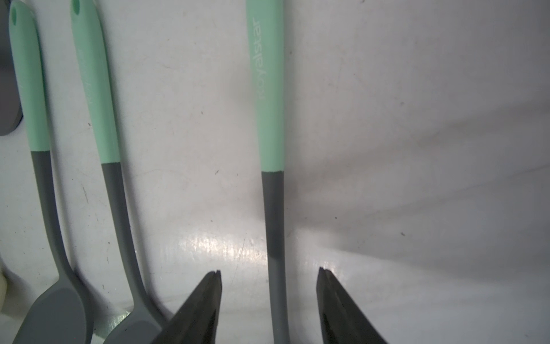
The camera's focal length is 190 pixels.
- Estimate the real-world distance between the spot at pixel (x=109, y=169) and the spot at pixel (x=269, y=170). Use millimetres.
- approximately 120 millimetres
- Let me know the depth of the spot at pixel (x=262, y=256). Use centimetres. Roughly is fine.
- approximately 12 centimetres
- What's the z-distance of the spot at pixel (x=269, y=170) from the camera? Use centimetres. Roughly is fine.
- approximately 10 centimetres
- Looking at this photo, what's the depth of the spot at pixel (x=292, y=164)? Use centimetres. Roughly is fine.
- approximately 11 centimetres
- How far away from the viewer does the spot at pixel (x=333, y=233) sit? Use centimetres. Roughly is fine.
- approximately 11 centimetres
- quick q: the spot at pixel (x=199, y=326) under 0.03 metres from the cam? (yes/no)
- no
